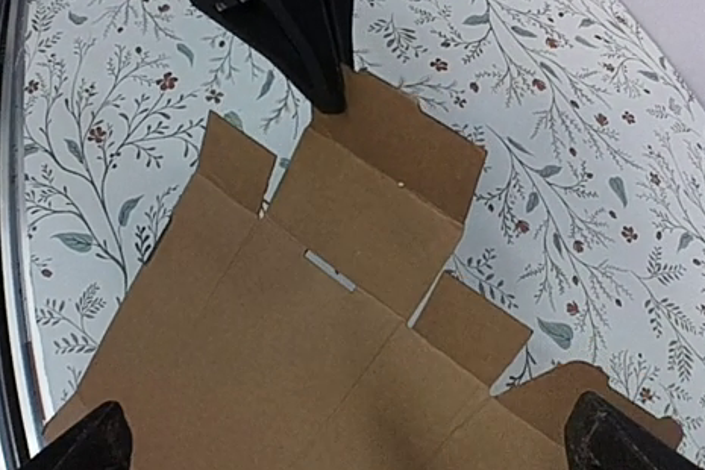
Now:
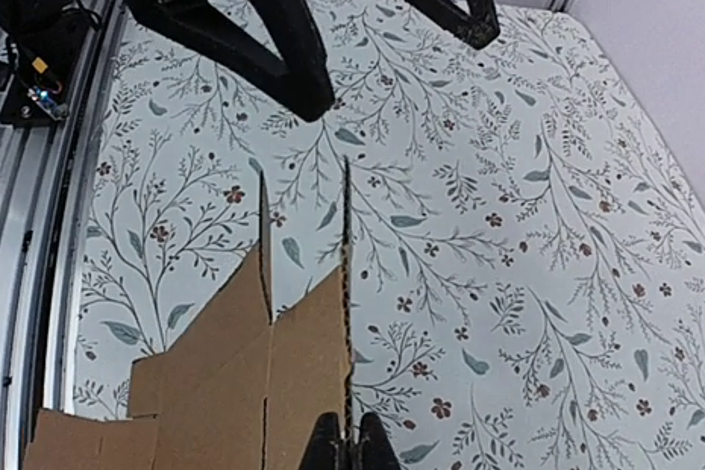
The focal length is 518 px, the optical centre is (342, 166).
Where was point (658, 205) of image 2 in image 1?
[606, 38]
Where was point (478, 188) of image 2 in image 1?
[417, 37]
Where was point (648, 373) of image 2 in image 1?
[626, 200]
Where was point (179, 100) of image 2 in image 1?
[98, 6]
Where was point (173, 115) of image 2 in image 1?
[94, 21]
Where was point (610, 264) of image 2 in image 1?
[567, 96]
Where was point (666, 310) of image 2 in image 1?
[633, 137]
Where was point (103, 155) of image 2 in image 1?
[30, 73]
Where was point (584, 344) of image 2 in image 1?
[555, 176]
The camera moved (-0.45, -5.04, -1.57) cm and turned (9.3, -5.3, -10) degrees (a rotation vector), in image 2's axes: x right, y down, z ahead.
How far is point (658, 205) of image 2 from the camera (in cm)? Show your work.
In image 1: (606, 38)
Lens distortion: too large to triangulate
Estimated depth ≈ 54.5 cm
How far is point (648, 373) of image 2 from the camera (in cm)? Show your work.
In image 1: (626, 200)
Lens distortion: too large to triangulate
Estimated depth ≈ 40.2 cm
